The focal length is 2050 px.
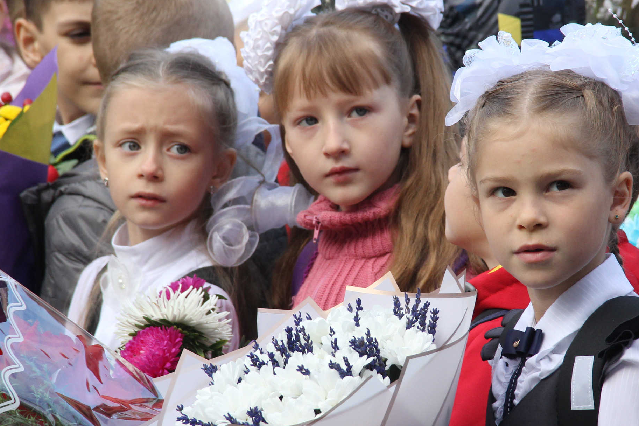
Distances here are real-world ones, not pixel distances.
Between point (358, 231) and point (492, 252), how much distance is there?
1616 mm

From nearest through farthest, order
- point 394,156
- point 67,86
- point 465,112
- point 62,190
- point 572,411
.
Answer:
point 572,411, point 465,112, point 394,156, point 62,190, point 67,86

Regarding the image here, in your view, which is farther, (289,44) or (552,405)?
(289,44)

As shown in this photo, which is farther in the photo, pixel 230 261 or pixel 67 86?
pixel 67 86

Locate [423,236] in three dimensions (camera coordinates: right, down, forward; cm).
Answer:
(28, 6, 556)

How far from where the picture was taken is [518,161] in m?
3.81

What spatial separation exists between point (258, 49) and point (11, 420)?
8.65ft

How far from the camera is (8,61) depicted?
30.6ft

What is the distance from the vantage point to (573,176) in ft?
12.5

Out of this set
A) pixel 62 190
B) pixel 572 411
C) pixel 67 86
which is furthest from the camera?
pixel 67 86

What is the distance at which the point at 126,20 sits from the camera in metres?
7.29

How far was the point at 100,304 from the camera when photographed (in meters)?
6.37

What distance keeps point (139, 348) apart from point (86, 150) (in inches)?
129

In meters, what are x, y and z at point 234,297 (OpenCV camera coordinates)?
(-0.25, 0.25, 5.97)

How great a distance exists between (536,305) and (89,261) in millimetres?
2901

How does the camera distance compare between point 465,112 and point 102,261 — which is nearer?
point 465,112

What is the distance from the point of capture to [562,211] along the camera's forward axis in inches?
150

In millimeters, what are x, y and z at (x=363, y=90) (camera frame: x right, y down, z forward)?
(119, -334, 5594)

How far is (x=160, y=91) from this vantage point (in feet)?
19.7

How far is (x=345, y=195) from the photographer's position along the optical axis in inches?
221

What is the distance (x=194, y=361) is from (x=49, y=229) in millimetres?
2801

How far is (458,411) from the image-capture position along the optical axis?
424cm

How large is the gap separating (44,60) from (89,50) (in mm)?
1301
